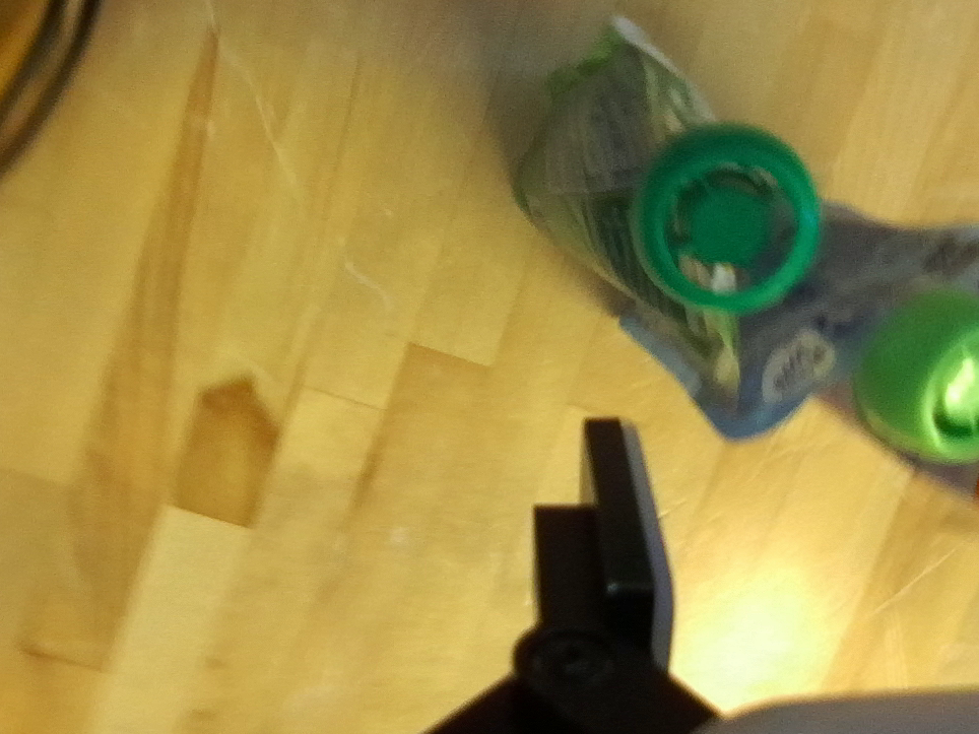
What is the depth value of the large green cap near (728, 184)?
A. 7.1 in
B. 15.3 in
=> A.
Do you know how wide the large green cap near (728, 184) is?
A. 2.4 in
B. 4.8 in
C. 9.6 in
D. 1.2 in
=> D.
